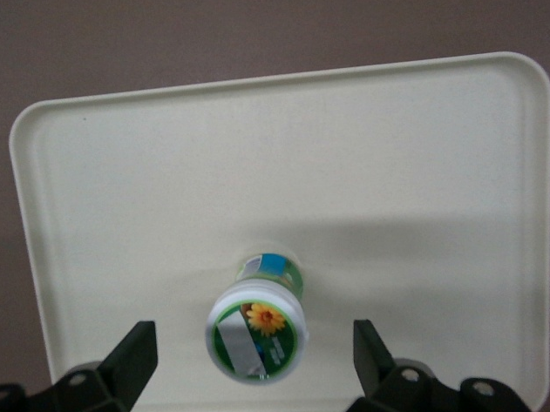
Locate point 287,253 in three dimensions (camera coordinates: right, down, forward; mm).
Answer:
(9, 36, 255)

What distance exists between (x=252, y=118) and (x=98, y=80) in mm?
120

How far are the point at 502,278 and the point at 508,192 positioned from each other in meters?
0.064

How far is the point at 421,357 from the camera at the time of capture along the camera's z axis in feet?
0.838

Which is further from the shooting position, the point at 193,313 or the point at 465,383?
the point at 193,313

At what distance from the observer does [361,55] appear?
0.235 metres

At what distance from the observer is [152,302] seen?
0.268m

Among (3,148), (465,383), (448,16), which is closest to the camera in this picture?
(465,383)

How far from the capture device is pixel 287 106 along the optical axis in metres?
0.242

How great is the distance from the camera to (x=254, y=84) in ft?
0.784

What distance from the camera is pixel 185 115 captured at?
249mm

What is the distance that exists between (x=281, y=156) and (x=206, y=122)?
0.201 feet

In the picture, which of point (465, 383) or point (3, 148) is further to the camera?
point (3, 148)

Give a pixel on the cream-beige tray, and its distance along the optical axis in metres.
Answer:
(413, 165), 0.240 metres

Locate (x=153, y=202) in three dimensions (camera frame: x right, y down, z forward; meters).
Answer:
(-0.093, -0.003, 0.258)

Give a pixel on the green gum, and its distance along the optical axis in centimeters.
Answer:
[256, 325], 17.6 centimeters

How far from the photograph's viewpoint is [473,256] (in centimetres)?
24.4

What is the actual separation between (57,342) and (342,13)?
33.9cm

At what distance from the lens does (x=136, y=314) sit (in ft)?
0.886
